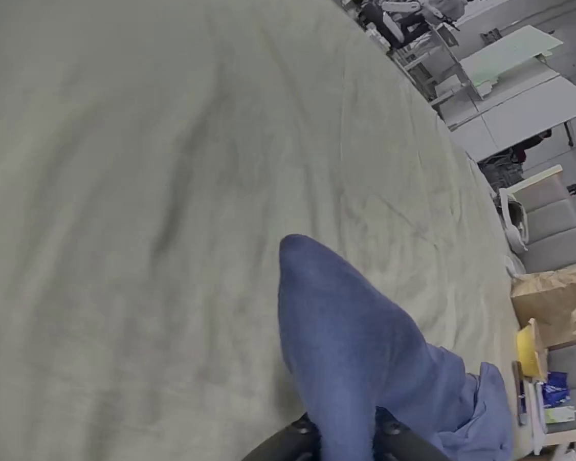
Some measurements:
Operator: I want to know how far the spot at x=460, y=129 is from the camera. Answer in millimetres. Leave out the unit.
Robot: 3144
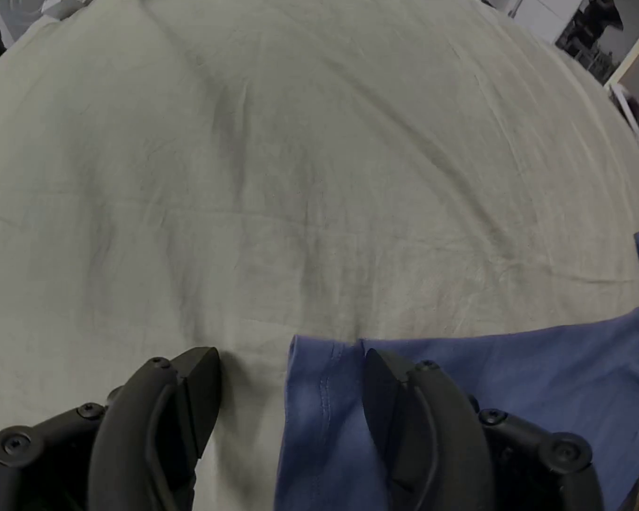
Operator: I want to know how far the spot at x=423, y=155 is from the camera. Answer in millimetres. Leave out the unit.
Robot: 142
